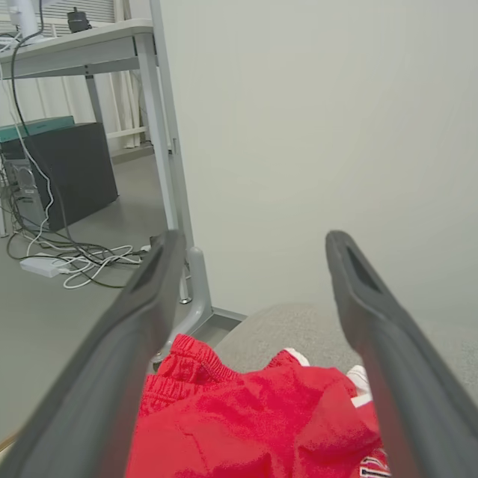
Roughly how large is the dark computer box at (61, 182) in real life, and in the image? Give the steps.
Physical size ≈ 44.7 cm
Endpoints: (49, 130), (71, 223)
Apparent size = √((71 - 49)² + (223 - 130)²) = 96 px
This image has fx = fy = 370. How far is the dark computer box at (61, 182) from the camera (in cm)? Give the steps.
Depth = focal length × physical size / apparent size = 370 × 44.7 / 96 = 172.3 cm
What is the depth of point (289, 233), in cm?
76.5
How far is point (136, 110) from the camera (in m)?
3.225
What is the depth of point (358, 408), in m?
0.240
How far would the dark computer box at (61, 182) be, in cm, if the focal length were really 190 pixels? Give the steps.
Depth = focal length × physical size / apparent size = 190 × 44.7 / 96 = 88.5 cm
